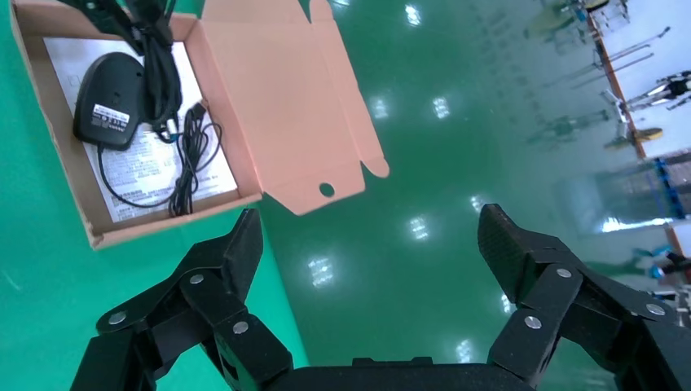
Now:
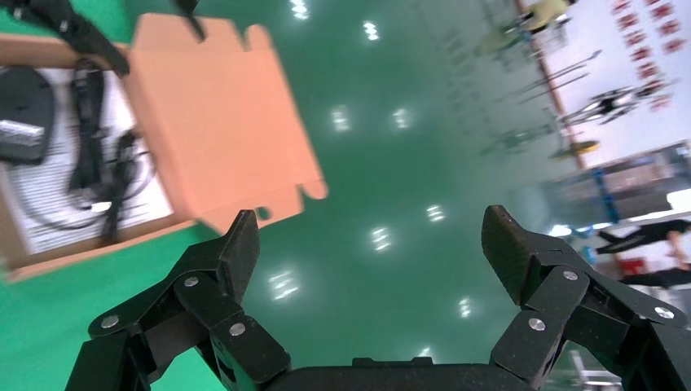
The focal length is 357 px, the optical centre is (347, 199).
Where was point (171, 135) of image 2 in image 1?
[238, 108]
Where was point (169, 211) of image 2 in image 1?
[235, 185]
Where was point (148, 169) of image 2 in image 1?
[217, 141]
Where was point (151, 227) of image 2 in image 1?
[220, 200]
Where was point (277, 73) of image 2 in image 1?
[338, 47]
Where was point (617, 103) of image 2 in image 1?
[687, 85]
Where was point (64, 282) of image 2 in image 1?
[141, 250]
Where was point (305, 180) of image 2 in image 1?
[367, 157]
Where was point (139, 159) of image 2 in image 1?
[208, 131]
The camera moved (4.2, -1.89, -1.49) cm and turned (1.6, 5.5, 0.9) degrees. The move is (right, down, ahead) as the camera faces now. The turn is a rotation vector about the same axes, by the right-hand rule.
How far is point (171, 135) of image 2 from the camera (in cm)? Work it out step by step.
Same point in image 1: (238, 108)
Lens distortion: small
With the camera's turn undone = (238, 108) rotated by (-1.6, -5.5, -0.9) degrees = (199, 118)
Disparity in x = 199 - 171 = 28 px
Pixels from centre = 199 - 347 = -148 px
Depth = (focal length * move right - pixels from centre * move ahead) / disparity = (357 * 4.2 - (-148) * (-1.49)) / 28 = (1499.4 - 220.52) / 28 = 1278.88 / 28 = 45.7 cm
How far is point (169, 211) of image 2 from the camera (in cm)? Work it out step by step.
Same point in image 1: (235, 185)
Lens distortion: small
With the camera's turn undone = (235, 185) rotated by (-1.6, -5.5, -0.9) degrees = (196, 197)
Disparity in x = 196 - 169 = 27 px
Pixels from centre = 196 - 347 = -151 px
Depth = (focal length * move right - pixels from centre * move ahead) / disparity = (357 * 4.2 - (-151) * (-1.49)) / 27 = (1499.4 - 224.99) / 27 = 1274.41 / 27 = 47.2 cm
